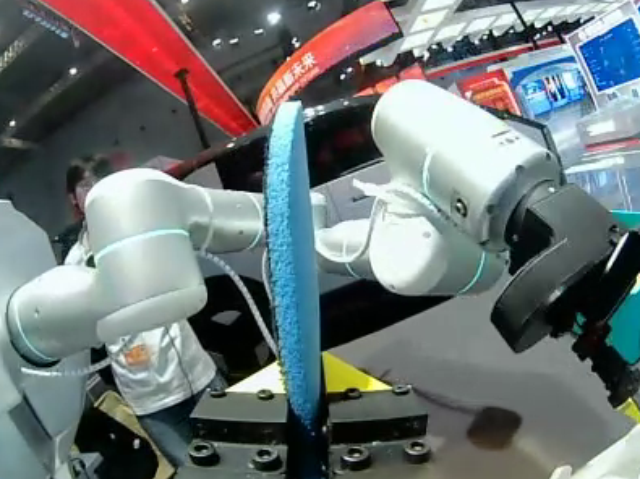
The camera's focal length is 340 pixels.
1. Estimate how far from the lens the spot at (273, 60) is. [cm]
633.2
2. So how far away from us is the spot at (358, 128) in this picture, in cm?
263.3
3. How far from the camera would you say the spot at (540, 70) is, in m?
5.622
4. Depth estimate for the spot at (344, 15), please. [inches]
229.9
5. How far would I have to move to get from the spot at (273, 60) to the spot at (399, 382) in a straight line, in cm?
698.8
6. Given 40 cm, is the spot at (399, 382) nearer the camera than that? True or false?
False.
